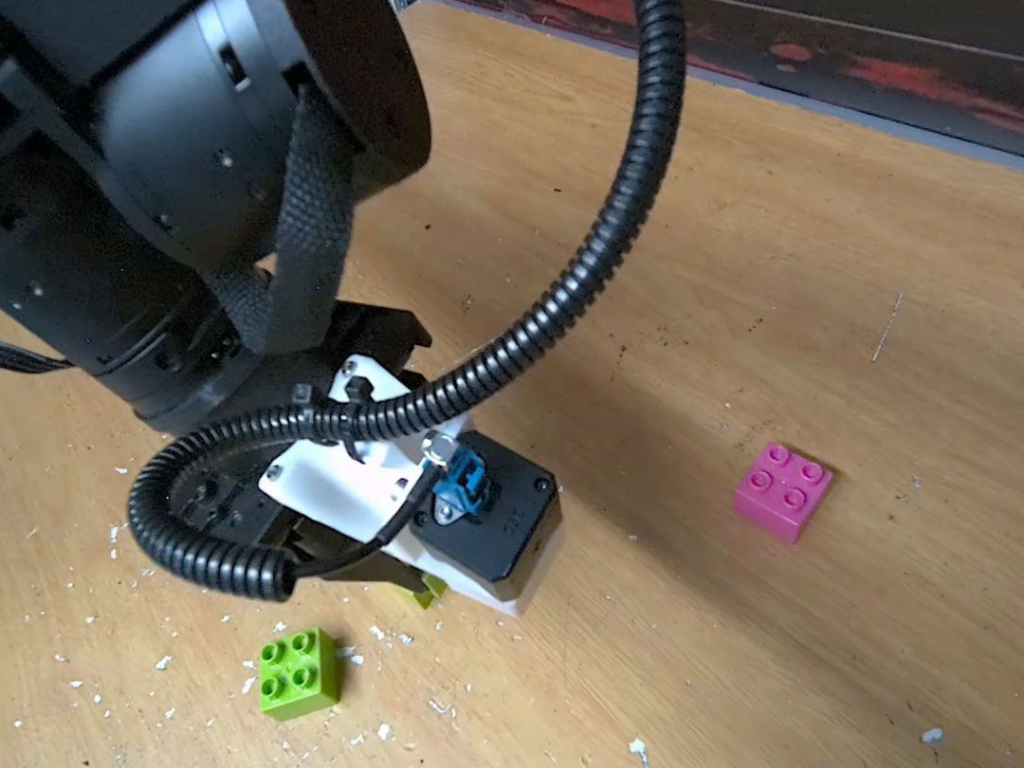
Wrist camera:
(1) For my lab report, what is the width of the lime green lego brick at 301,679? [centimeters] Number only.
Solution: 3.8
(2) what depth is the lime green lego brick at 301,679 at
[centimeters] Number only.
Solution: 30.4
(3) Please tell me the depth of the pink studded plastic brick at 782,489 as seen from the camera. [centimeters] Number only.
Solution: 29.4
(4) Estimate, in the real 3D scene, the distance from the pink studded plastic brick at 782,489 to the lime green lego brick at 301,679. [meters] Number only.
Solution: 0.240
